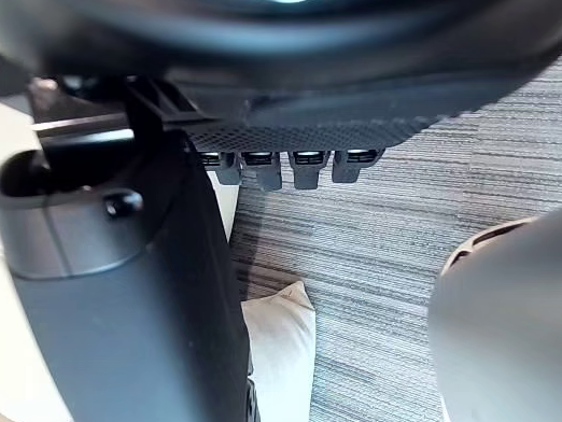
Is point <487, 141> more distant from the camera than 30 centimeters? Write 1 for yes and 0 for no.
1
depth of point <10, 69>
The camera is 5.3 centimeters from point <10, 69>.
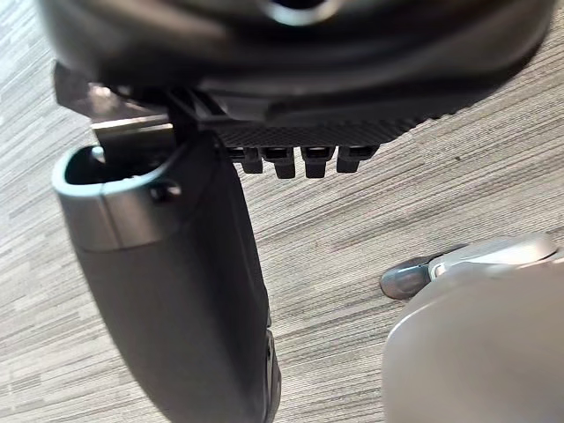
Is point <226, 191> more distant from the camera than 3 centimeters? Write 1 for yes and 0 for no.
1
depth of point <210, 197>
The camera is 5.5 centimeters from point <210, 197>.
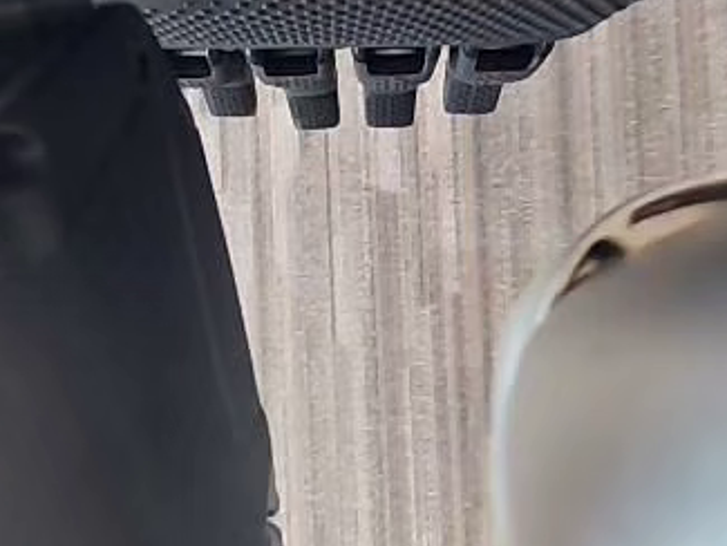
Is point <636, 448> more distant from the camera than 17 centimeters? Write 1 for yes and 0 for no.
0
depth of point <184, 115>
The camera is 5.9 centimeters from point <184, 115>.
